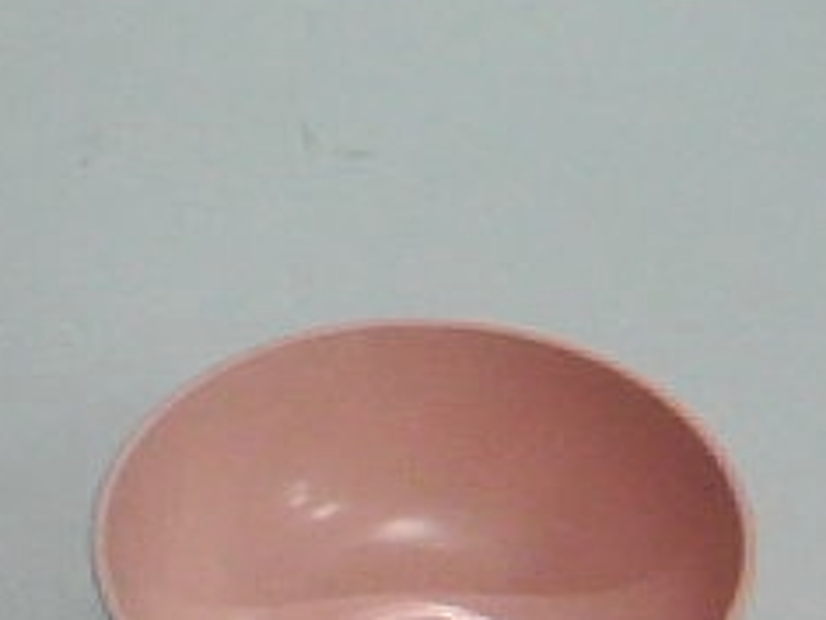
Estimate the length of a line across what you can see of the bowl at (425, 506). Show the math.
True size ~ 13.2 cm
Opposite edges: (107, 487), (747, 586)
Size in the image = sqrt((747 - 107)**2 + (586 - 487)**2) = 648 px
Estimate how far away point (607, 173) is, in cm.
57.4
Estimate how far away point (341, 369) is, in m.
0.402
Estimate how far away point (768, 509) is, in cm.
44.0
